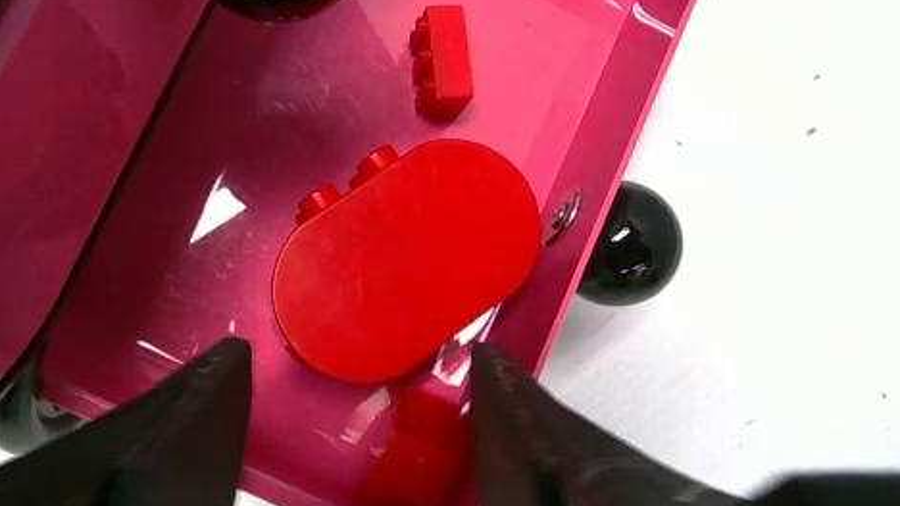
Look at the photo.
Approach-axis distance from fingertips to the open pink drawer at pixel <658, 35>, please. 0.073 meters from the fingertips.
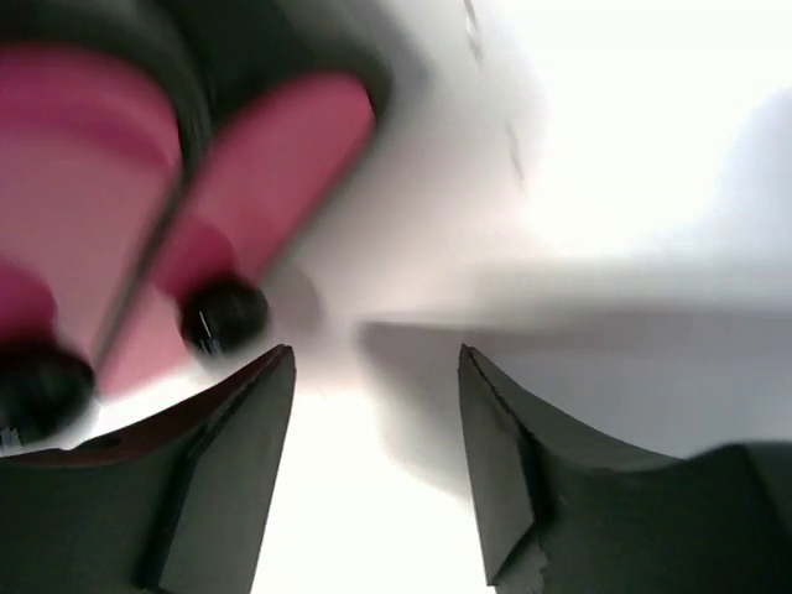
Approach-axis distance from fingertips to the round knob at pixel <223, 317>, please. 0.013 meters from the fingertips.
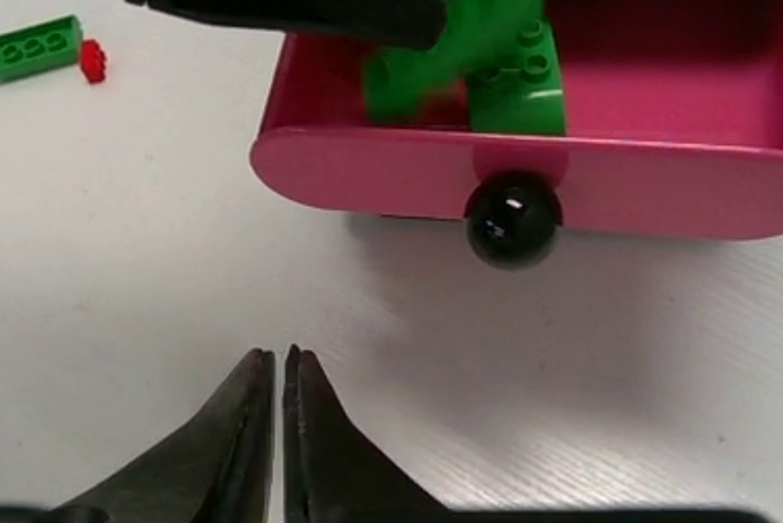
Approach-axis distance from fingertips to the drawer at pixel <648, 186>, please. 0.095 meters from the fingertips.
